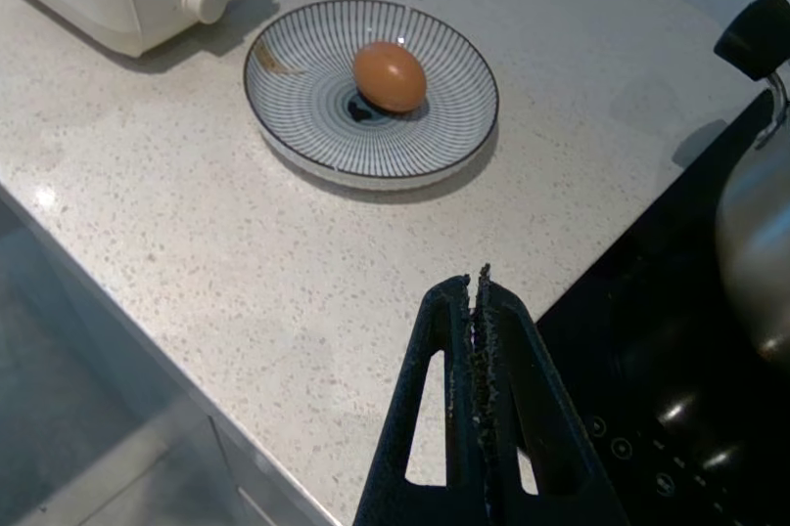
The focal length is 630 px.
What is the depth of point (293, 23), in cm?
47.0
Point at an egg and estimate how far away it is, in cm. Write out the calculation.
Pixel: (389, 77)
Endpoints: (361, 49), (419, 107)
Size in pixels = sqrt((419 - 361)^2 + (107 - 49)^2) = 82 px
Actual size ≈ 5.7 cm
Distance = focal length * actual size / size in pixels = 630 * 5.7 / 82 = 43.8 cm
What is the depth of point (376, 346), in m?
0.377
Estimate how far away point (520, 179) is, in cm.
46.0
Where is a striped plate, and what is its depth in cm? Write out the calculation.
Pixel: (299, 114)
Endpoints: (246, 95), (498, 95)
Size in pixels = 498 - 246 = 252 px
Actual size ≈ 18.3 cm
Distance = focal length * actual size / size in pixels = 630 * 18.3 / 252 = 45.8 cm
